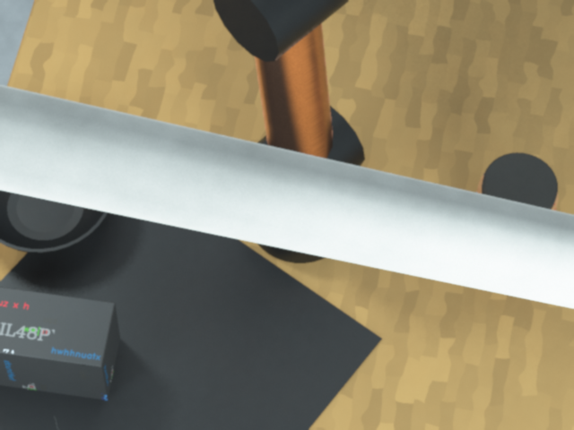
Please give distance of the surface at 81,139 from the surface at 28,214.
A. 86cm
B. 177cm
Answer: A
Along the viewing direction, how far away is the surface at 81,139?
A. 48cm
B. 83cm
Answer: B
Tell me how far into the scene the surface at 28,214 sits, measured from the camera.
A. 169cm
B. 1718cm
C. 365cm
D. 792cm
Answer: A
